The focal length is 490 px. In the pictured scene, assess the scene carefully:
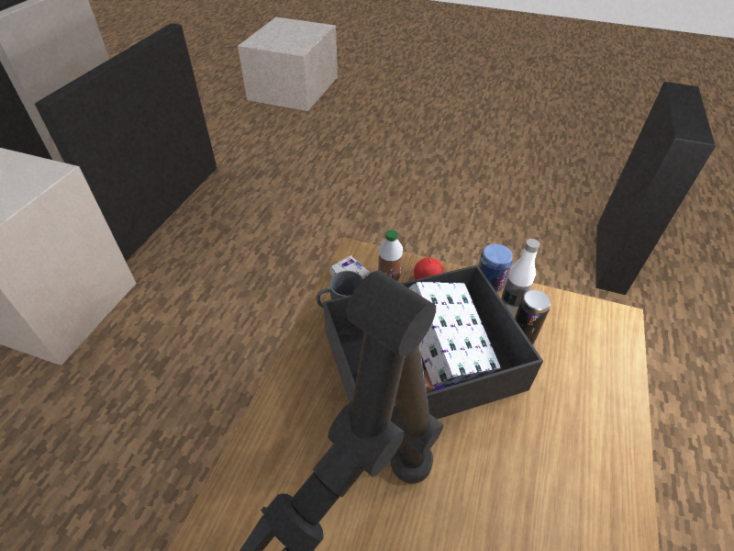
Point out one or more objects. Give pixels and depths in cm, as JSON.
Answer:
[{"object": "bottle", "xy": [520, 276], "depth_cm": 115.8}, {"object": "jar", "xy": [532, 313], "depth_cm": 110.0}, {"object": "box", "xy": [454, 336], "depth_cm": 104.7}]

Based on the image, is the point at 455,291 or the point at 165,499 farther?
the point at 165,499

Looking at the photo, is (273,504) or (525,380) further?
(525,380)

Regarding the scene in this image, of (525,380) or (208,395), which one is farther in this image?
(208,395)

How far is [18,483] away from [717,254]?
305.8 centimetres

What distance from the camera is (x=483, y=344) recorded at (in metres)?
1.09

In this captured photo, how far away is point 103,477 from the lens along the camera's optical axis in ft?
5.25

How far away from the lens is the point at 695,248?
240.2 centimetres

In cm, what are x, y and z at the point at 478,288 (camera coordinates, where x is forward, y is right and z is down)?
(123.0, 28.2, 3.4)

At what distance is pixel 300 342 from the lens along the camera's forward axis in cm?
119.5

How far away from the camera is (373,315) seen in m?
0.48

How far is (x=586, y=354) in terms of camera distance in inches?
46.54

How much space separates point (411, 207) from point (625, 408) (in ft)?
5.53

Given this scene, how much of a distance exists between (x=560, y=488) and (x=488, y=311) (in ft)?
1.37

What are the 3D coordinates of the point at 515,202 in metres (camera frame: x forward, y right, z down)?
(2.637, 0.804, -0.396)

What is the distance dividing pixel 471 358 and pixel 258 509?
1.707 feet

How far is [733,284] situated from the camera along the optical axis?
2.24 metres

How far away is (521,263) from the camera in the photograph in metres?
1.15
